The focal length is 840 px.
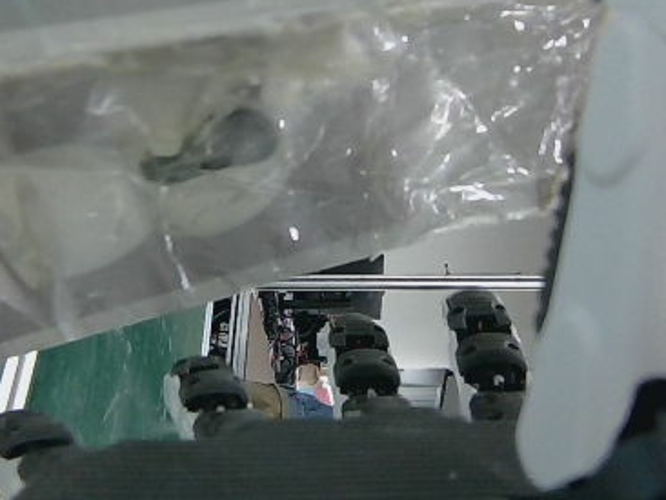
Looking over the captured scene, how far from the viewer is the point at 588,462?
94mm

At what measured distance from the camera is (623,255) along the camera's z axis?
0.301 feet

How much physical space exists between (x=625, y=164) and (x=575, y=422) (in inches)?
1.13

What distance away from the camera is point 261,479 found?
10.0 cm

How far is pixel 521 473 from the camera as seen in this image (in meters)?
0.106

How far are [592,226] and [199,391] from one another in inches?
5.77

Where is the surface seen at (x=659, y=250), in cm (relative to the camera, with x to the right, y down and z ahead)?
(3.4, 0.0, 8.9)

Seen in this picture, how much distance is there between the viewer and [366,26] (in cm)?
18.1

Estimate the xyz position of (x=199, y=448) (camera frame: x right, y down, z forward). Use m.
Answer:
(-0.017, 0.025, 0.106)

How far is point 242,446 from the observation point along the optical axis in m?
0.106

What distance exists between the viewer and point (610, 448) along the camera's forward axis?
0.093 metres

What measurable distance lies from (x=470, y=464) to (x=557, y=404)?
0.014 m

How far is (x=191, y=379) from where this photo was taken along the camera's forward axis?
0.725ft

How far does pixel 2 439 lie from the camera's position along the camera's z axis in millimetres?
197

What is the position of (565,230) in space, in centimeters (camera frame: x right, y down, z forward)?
(2.7, -0.2, 10.1)

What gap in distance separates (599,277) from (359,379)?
0.148m
